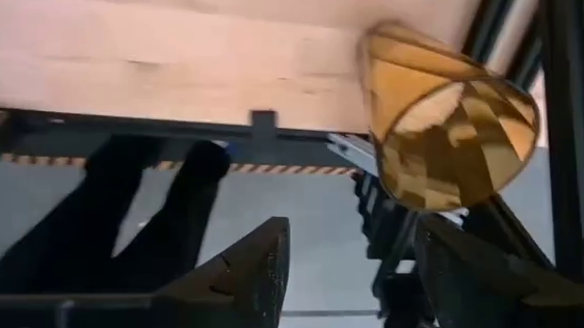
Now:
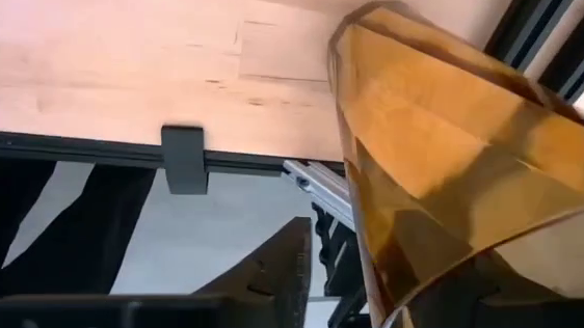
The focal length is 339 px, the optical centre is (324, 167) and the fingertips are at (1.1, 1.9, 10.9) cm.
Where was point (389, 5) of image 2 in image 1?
[392, 23]
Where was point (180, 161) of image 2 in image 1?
[262, 135]
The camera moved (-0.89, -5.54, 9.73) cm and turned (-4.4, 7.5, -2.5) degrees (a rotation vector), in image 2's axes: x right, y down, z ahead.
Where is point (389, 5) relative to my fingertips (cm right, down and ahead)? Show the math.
Same point in image 1: (392, 23)
Lens distortion: small
Without the rotation = (392, 23) rotated by (4.4, -7.5, 2.5) degrees = (355, -3)
Disparity in x = 355 − 389 = -34 px
Pixels from centre = 355 − 324 = 31 px
Depth = (focal length × move right − pixels from centre × move ahead) / disparity = (339 × (-0.89) − 31 × 9.73) / (-34) = (-301.71 − 301.63) / (-34) = -603.34 / (-34) = 17.7 cm
Right of the camera = (x − centre x) × depth / focal length = (389 − 324) × 17.7 / 339 = 3.4 cm
Down from the camera = (y − centre y) × depth / focal length = (5 − 167) × 17.7 / 339 = -8.5 cm
From the fingertips = (right, down, depth) − fingertips = (3.4, -8.5, 17.7) − (1.1, 1.9, 10.9) = (2.3, -10.4, 6.8) cm
Between the fingers? no
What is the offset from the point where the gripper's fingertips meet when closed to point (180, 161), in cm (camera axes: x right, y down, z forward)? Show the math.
Same point in image 1: (262, 135)
Lens distortion: small
Without the rotation = (262, 135) rotated by (4.4, -7.5, 2.5) degrees = (216, 103)
Disparity in y = 103 − 161 = -58 px
Pixels from centre = 103 − 167 = -64 px
Depth = (focal length × move down − pixels from centre × move ahead) / disparity = (339 × (-5.54) − (-64) × 9.73) / (-58) = (-1878.06 − (-622.72)) / (-58) = -1255.34 / (-58) = 21.6 cm
Right of the camera = (x − centre x) × depth / focal length = (180 − 324) × 21.6 / 339 = -9.2 cm
Down from the camera = (y − centre y) × depth / focal length = (161 − 167) × 21.6 / 339 = -0.4 cm
From the fingertips = (right, down, depth) − fingertips = (-9.2, -0.4, 21.6) − (1.1, 1.9, 10.9) = (-10.3, -2.3, 10.7) cm
Between the fingers? no
